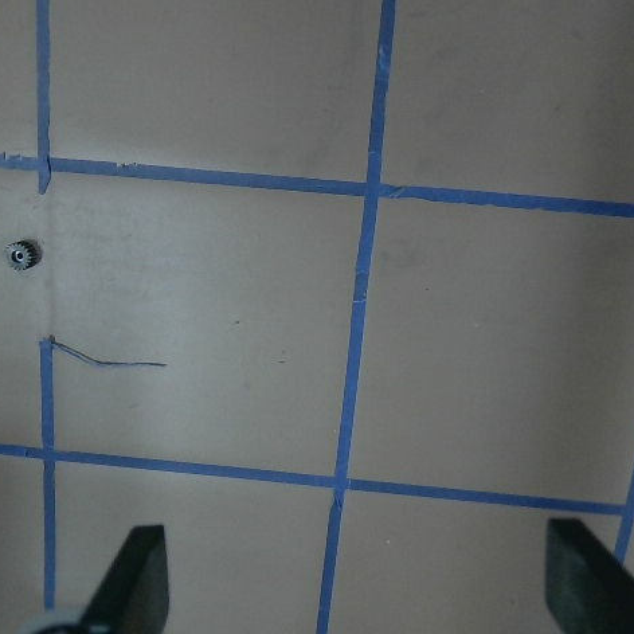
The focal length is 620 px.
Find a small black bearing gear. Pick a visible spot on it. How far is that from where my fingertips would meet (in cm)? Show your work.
Where the fingertips would meet: at (352, 536), depth ≈ 16.0 cm
Small black bearing gear: at (24, 251), depth ≈ 47.9 cm
Forward = object depth - fingertip depth = 47.9 - 16.0 = 31.9 cm
Right of the fingertips ≈ -22.8 cm
Down from the fingertips ≈ -10.4 cm
Total distance = √(forward² + right² + down²) = √(31.9² + (-22.8)² + (-10.4)²) = 40.6 cm
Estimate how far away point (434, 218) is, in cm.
46.3
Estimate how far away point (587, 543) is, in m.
0.130
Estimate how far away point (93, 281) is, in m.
0.489
